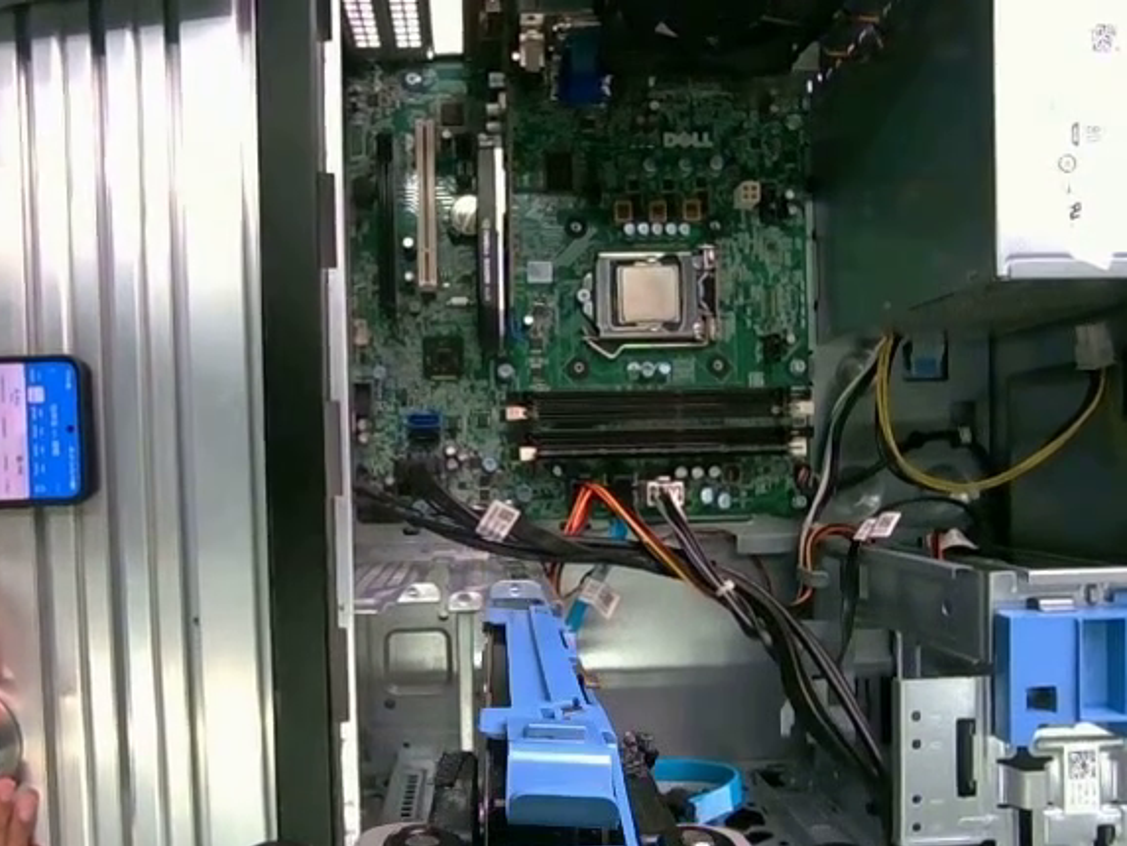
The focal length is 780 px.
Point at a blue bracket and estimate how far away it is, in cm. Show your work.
Location: (1059, 660)
Endpoints: (1060, 612), (1060, 725)
Apparent span = 725 - 612 = 113 px
Real span ≈ 3.9 cm
Depth = focal length * real span / apparent span = 780 * 3.9 / 113 = 26.9 cm
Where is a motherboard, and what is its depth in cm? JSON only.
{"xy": [579, 246], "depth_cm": 41.1}
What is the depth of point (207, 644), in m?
0.426
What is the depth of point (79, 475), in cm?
40.8
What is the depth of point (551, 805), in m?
0.115
